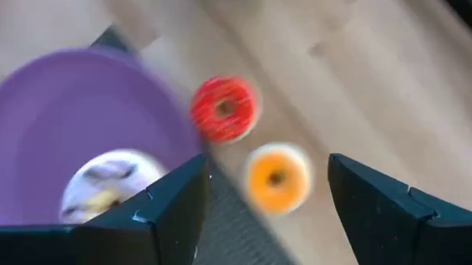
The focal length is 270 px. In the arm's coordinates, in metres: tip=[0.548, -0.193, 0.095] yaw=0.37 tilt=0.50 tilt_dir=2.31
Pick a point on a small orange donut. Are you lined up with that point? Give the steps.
Small orange donut: at (276, 178)
Spot straight below the gripper: (286, 162)
Error right in the image ≈ -0.007 m
Error up in the image ≈ -0.011 m
Image right, in the arm's axes = (cos(yaw), sin(yaw)) = (cos(0.37), sin(0.37)) = (0.932, 0.362)
Image up, in the arm's axes = (-sin(yaw), cos(yaw)) = (-0.362, 0.932)
Move = error right * image right + error up * image up = -0.007 * (0.932, 0.362) + (-0.011) * (-0.362, 0.932) = (-0.003, -0.013) m
New position = tip + move = (0.548, -0.193) + (-0.003, -0.013) = (0.545, -0.206) m
Length of the move = sqrt((-0.003)^2 + (-0.013)^2) = 0.013 m
Lined up (within 0.02 m)? 0.013 < 0.02, so yes
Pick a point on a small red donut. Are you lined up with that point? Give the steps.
Small red donut: at (225, 109)
Spot straight below the gripper: (286, 162)
Error right in the image ≈ -0.044 m
Error up in the image ≈ 0.038 m
Image right, in the arm's axes = (cos(yaw), sin(yaw)) = (cos(0.37), sin(0.37)) = (0.932, 0.362)
Image up, in the arm's axes = (-sin(yaw), cos(yaw)) = (-0.362, 0.932)
Move = error right * image right + error up * image up = -0.044 * (0.932, 0.362) + 0.038 * (-0.362, 0.932) = (-0.055, 0.019) m
New position = tip + move = (0.548, -0.193) + (-0.055, 0.019) = (0.493, -0.174) m
Length of the move = sqrt((-0.055)^2 + 0.019^2) = 0.058 m
Lined up (within 0.02 m)? 0.058 >= 0.02, so no
